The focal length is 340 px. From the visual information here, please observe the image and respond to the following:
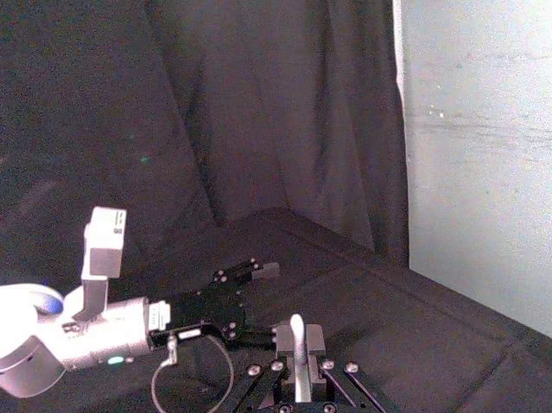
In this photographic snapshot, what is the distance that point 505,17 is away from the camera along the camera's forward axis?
572mm

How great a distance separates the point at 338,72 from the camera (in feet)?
2.511

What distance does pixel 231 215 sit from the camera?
85.2cm

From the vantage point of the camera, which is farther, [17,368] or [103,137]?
[103,137]

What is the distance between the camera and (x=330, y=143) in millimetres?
832

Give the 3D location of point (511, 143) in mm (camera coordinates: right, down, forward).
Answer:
(442, -118, 632)

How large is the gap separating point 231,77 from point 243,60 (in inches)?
1.68

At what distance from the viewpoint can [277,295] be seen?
0.555 metres

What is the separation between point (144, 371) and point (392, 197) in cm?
66.9

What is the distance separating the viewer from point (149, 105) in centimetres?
67.5

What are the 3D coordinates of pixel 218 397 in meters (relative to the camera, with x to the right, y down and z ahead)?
(-0.066, 0.223, 0.392)

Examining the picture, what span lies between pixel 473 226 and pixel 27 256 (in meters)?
0.944

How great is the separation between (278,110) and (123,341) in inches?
23.67

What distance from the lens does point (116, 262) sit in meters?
0.256

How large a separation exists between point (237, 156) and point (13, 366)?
59.2 centimetres

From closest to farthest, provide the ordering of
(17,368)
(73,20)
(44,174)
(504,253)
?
(17,368) < (73,20) < (44,174) < (504,253)

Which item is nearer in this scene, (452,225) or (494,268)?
(494,268)

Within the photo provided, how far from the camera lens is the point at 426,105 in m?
0.755

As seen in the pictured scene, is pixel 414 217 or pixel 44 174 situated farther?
pixel 414 217

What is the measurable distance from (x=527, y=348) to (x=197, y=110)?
0.679 meters

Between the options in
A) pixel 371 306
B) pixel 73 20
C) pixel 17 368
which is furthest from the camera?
pixel 73 20

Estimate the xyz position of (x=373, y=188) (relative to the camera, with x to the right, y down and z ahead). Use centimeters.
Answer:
(25.0, -4.6, 87.0)

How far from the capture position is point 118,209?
0.719m
